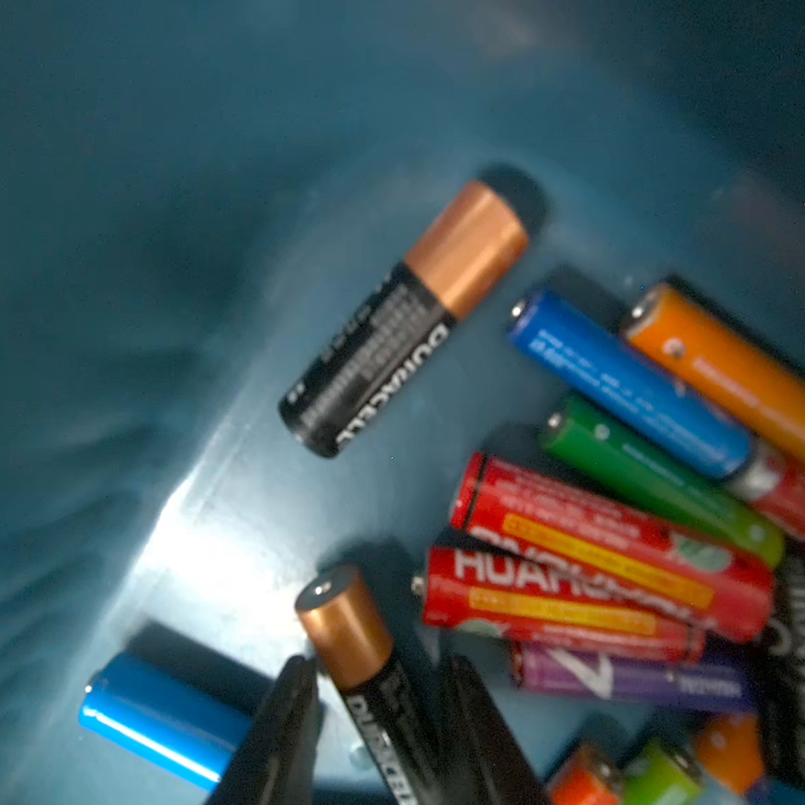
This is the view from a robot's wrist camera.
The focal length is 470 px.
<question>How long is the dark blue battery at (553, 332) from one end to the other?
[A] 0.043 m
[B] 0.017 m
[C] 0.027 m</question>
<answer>A</answer>
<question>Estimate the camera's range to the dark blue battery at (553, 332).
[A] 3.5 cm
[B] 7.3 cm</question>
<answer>B</answer>
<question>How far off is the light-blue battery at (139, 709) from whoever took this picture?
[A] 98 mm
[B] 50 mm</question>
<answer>A</answer>
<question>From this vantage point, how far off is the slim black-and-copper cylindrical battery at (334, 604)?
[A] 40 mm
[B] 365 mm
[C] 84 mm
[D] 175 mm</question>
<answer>C</answer>
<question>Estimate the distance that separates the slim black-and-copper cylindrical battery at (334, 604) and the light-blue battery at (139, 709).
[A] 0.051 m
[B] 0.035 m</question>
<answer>A</answer>
